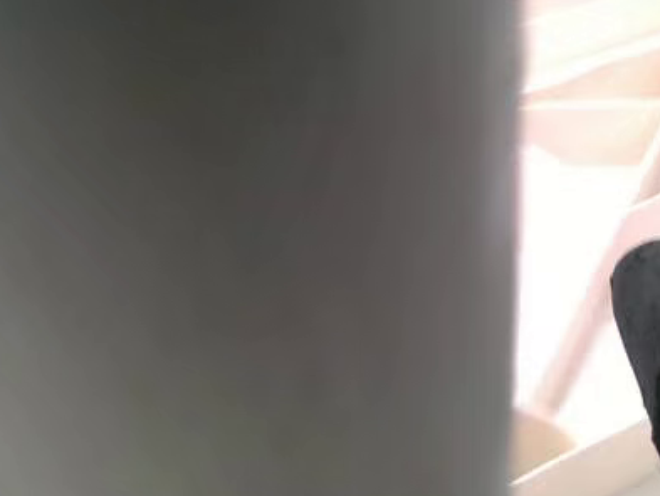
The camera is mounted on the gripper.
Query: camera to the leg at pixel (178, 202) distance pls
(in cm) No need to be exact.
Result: 4 cm.
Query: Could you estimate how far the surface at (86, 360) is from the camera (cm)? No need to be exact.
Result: 4 cm.
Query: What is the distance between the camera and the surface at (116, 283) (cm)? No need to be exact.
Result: 4 cm.
